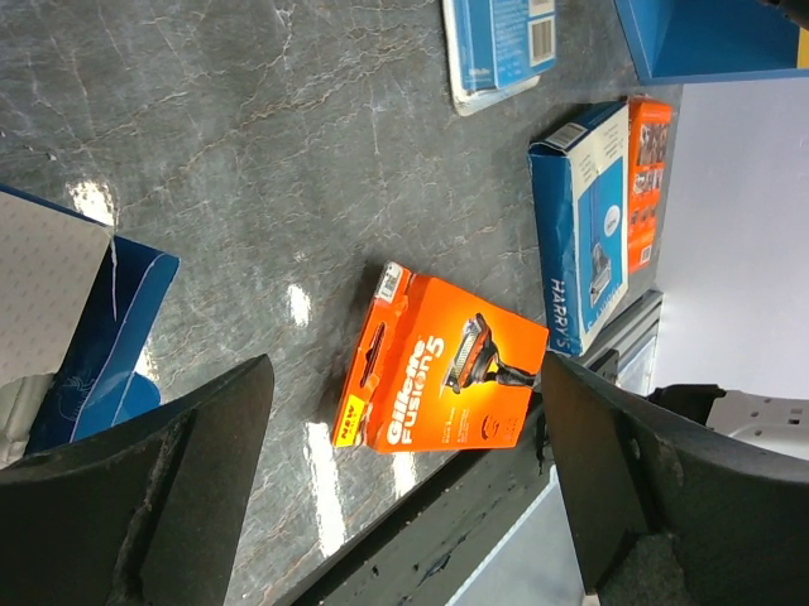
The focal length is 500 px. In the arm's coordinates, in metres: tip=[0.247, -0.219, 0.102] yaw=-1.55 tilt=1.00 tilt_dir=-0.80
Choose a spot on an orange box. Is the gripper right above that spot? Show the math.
Orange box: pixel (445, 366)
Spot straight below the gripper: (240, 310)
Offset right in the image ≈ 0.120 m
Offset up in the image ≈ -0.059 m
Image right, in the arm's axes = (cos(yaw), sin(yaw)) = (cos(-1.55), sin(-1.55)) = (0.021, -1.000)
Image up, in the arm's axes = (-sin(yaw), cos(yaw)) = (1.000, 0.021)
Move = offset right × image right + offset up × image up = 0.120 × (0.021, -1.000) + (-0.059) × (1.000, 0.021) = (-0.056, -0.121) m
Goal = tip + move = (0.247, -0.219) + (-0.056, -0.121) = (0.191, -0.340) m
Length of the move = √((-0.056)² + (-0.121)²) = 0.133 m
Lined up (within 0.02 m)? 0.133 ≥ 0.02, so no
